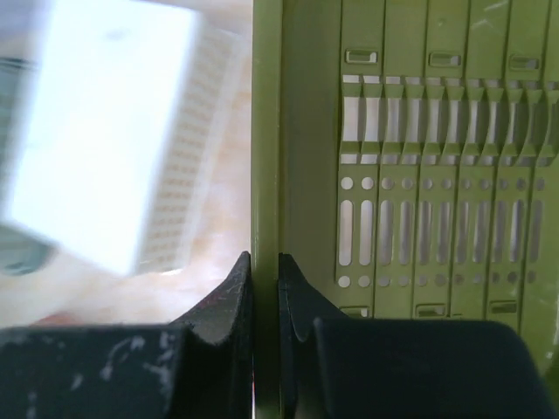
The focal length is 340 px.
Find the distance between the surface at [184, 193] and the camera. Tell me briefly. -> The depth of the surface at [184, 193] is 15 inches.
Find the distance between the surface at [53, 30] and the camera. Tell me briefly. -> The depth of the surface at [53, 30] is 13 inches.
Find the distance between the surface at [475, 206] and the camera. Tell me briefly. -> The depth of the surface at [475, 206] is 7 inches.
Find the distance between the surface at [422, 80] and the camera. Tell me briefly. -> The depth of the surface at [422, 80] is 7 inches.
Find the distance between the surface at [465, 65] and the camera. Tell me briefly. -> The depth of the surface at [465, 65] is 7 inches.
Find the distance between the surface at [270, 221] and the camera. Tell me briefly. -> The depth of the surface at [270, 221] is 4 inches.
How far is the surface at [475, 206] away from the surface at [165, 230]? Tell me briefly. -> Measured point to point, the surface at [475, 206] and the surface at [165, 230] are 12 inches apart.
